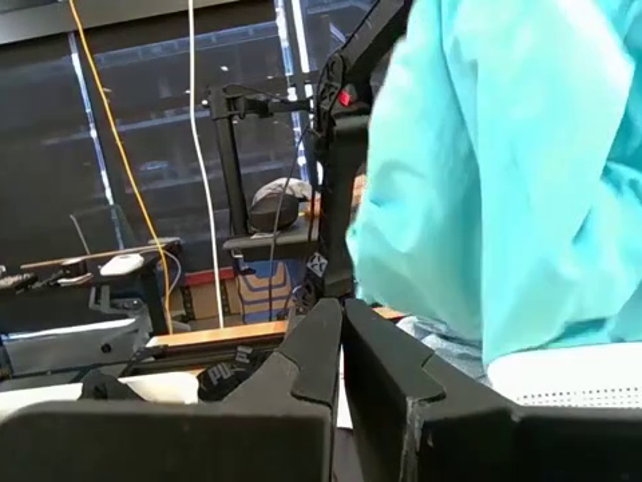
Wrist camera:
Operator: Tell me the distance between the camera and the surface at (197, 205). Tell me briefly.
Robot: Estimated at 3.13 m.
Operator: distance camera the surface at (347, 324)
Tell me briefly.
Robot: Around 0.09 m.
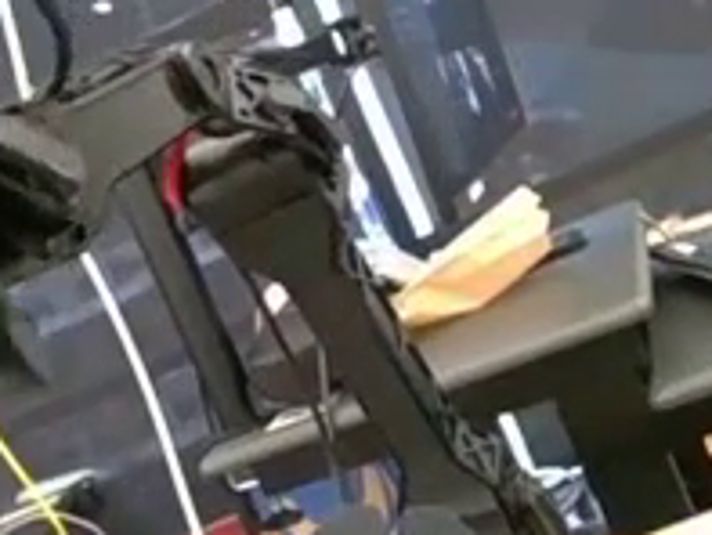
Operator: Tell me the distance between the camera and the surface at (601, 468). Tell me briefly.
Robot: Estimated at 1.07 m.
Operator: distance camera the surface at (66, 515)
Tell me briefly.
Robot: Around 2.45 m.
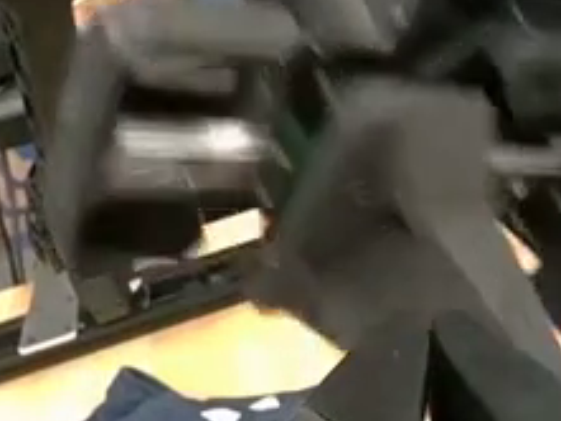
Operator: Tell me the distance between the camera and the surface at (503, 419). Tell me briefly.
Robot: Estimated at 0.07 m.
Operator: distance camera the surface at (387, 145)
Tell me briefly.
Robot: Around 0.14 m.
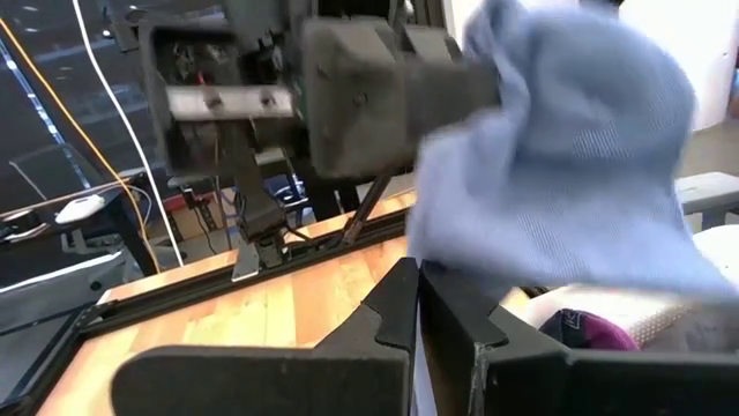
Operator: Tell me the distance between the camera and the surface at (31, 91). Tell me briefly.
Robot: Estimated at 2.47 m.
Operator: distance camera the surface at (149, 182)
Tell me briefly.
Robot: Around 2.33 m.
